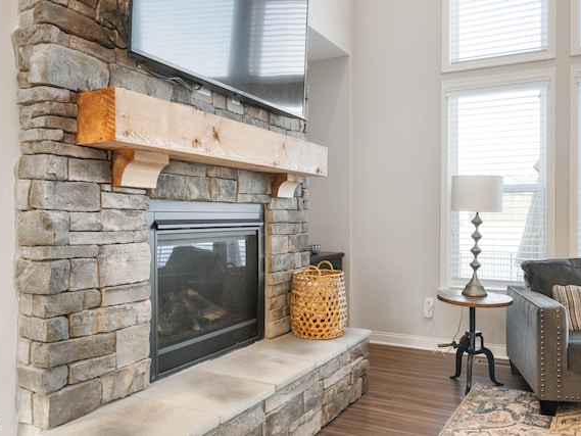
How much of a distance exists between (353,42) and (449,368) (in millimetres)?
2797

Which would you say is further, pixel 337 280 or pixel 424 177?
pixel 424 177

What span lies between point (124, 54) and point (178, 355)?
135 cm

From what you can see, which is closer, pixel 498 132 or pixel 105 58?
pixel 105 58

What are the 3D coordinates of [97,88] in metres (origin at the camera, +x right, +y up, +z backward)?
(-0.72, 0.49, -1.88)

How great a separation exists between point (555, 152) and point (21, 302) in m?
3.56

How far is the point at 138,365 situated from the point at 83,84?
3.67ft

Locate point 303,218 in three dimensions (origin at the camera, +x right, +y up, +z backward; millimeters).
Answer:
(90, 0, -3370)

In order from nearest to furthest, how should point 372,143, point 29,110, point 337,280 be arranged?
point 29,110 < point 337,280 < point 372,143

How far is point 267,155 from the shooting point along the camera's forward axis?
8.31 ft

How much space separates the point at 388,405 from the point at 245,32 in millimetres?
2214

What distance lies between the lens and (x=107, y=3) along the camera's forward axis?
75.9 inches

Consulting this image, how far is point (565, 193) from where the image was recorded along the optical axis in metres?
3.64

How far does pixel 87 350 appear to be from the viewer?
1.83 m

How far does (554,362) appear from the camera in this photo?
2673 millimetres

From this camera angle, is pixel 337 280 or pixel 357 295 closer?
pixel 337 280

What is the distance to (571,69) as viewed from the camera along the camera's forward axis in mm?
3616

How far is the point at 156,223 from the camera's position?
7.29 feet

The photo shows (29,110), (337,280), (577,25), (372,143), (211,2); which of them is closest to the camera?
(29,110)

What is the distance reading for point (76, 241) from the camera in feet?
5.90

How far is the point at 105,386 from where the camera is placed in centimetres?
190

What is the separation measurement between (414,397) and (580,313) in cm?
113

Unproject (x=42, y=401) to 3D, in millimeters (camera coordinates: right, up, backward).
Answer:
(-836, -619, -1695)
